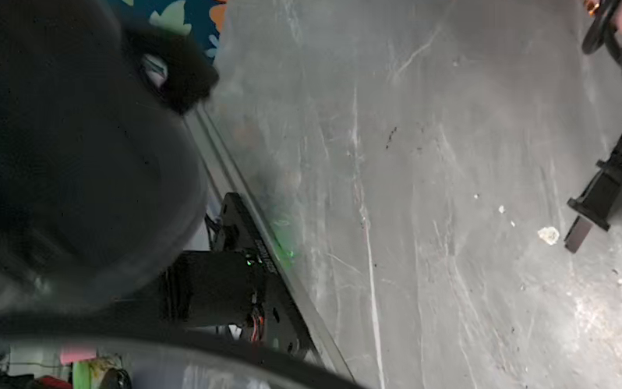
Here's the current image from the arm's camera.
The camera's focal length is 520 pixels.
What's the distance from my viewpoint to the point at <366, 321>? 385 mm
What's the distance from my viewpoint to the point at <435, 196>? 326 mm
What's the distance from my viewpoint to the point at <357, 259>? 400 mm
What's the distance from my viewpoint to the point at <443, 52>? 330 mm
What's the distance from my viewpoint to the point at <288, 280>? 494 mm
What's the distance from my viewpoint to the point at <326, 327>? 434 mm
